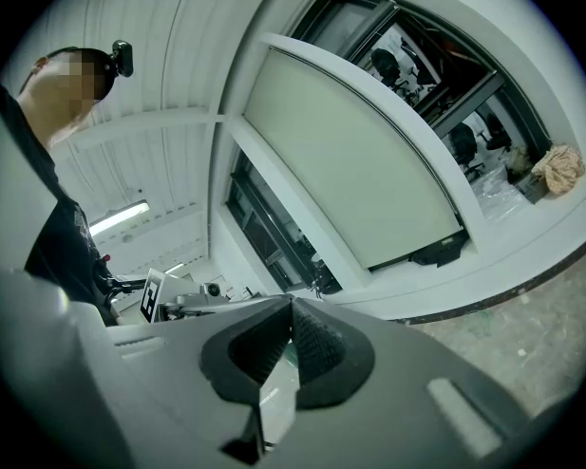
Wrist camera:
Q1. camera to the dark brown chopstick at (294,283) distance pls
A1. Not found.

Q2. How far off is the spot at pixel (309,207) from the spot at pixel (264,163)?
A2. 56 cm.

Q3. Not the pixel distance, the real one: how far is the spot at pixel (271,285) from the blind at (358,166)?
A3. 213 cm.

Q4. Nearer to camera: the spot at pixel (260,239), or the spot at pixel (276,124)?
A4. The spot at pixel (276,124).

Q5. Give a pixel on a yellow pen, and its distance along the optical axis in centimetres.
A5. Not visible.

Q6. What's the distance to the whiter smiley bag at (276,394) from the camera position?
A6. Can't see any whiter smiley bag.

